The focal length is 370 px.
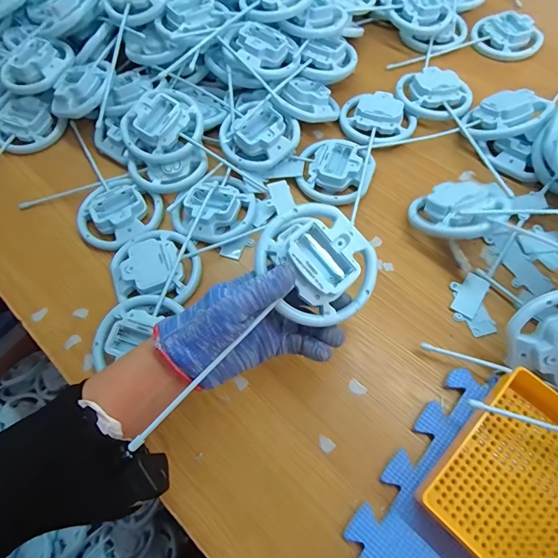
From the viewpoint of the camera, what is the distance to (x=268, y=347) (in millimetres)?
326

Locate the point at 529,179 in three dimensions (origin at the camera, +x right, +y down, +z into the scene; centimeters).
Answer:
(32.0, -12.8, 48.0)

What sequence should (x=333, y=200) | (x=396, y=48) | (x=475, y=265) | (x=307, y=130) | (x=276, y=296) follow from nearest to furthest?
(x=276, y=296)
(x=475, y=265)
(x=333, y=200)
(x=307, y=130)
(x=396, y=48)

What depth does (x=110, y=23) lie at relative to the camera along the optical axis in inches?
22.08

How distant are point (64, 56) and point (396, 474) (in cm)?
70.6

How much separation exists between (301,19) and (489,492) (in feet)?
1.959

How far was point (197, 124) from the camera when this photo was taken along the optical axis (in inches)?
19.47

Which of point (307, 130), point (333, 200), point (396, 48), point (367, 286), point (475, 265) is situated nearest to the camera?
point (367, 286)

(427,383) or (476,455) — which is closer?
(476,455)

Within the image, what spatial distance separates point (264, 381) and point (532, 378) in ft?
0.799

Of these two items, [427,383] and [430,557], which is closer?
[430,557]

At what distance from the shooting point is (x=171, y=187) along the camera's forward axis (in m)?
0.481

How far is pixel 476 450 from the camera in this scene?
33.0cm

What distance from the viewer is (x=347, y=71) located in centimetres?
54.7

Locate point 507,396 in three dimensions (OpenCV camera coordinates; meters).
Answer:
(0.213, 0.109, 0.348)

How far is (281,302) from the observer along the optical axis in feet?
0.997

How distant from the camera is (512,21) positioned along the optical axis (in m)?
0.609

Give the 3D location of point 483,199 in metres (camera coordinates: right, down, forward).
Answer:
(0.226, -0.088, 0.415)

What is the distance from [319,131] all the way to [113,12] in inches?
13.91

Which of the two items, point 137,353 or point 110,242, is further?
point 110,242

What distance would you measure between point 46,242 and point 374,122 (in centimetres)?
46.8

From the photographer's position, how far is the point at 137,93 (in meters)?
0.512

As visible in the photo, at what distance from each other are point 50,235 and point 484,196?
21.00 inches
